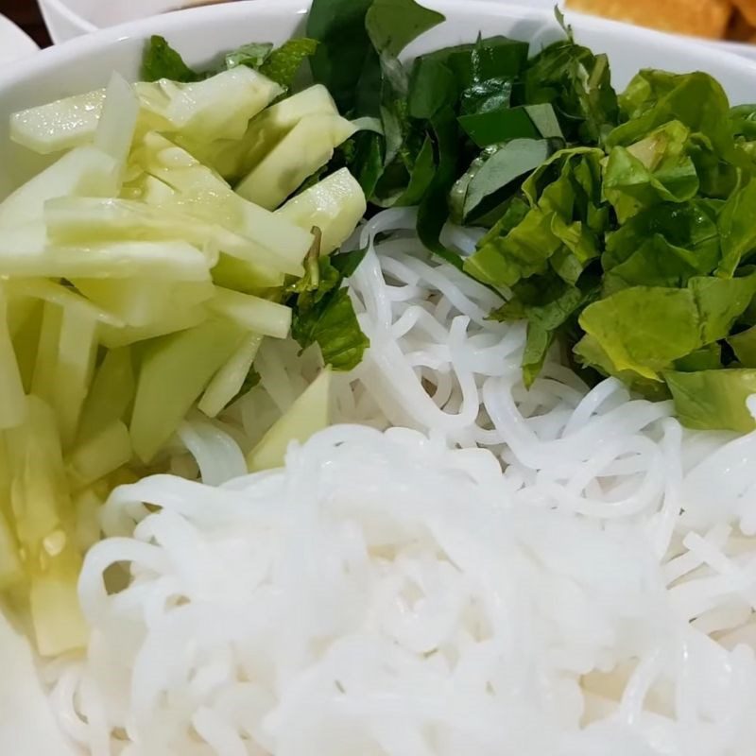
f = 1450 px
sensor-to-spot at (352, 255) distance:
0.269 metres
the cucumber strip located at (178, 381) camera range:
0.248 metres
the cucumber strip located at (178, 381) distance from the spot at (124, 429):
0.013 metres
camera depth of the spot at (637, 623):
0.230 metres
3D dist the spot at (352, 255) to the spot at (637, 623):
0.086 metres
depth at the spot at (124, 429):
0.251 metres
